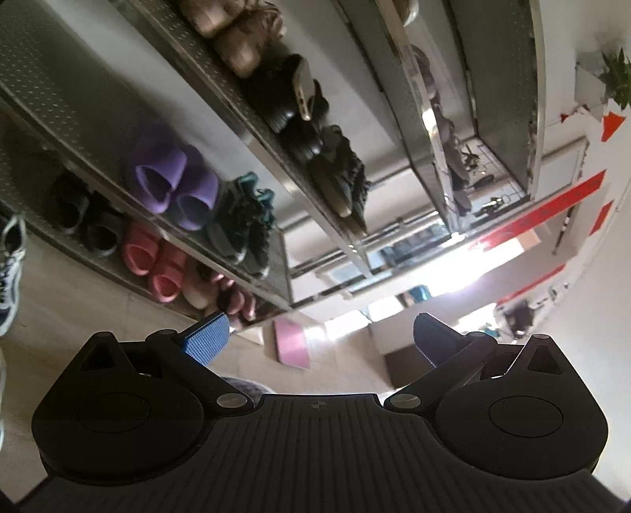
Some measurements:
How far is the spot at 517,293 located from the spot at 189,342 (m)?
It comes to 3.097 meters.
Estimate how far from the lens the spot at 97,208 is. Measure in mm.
Around 559 millimeters.
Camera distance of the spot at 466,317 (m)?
I'd estimate 2.559 meters.
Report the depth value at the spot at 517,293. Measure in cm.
The depth is 242.5 centimeters.
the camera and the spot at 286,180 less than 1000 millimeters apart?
Yes
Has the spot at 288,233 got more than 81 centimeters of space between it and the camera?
Yes
